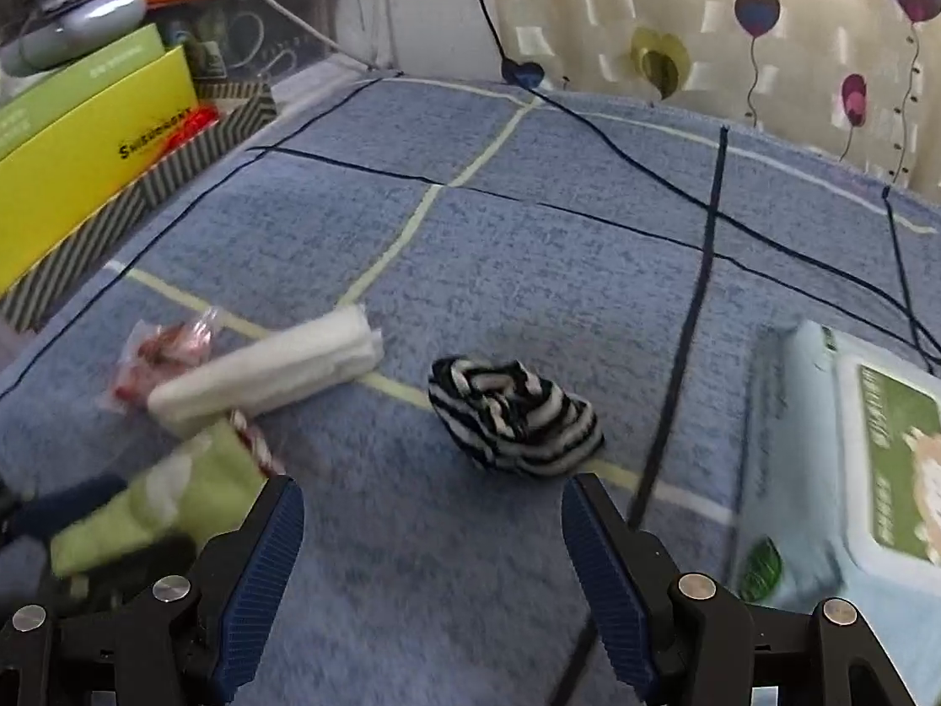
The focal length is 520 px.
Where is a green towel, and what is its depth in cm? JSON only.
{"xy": [203, 490], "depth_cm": 16.8}
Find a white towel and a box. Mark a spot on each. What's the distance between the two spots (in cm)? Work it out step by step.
White towel: at (302, 360), depth ≈ 21.0 cm
Box: at (72, 166), depth ≈ 34.7 cm
Gap across the image ≈ 30.0 cm
Depth gap = 34.7 − 21.0 = 13.7 cm
Distance = √(gap across the image² + depth gap²) = √(30.0² + 13.7²) = 33.0 cm
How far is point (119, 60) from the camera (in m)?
0.345
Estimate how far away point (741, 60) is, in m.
0.340
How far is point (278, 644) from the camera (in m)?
0.162
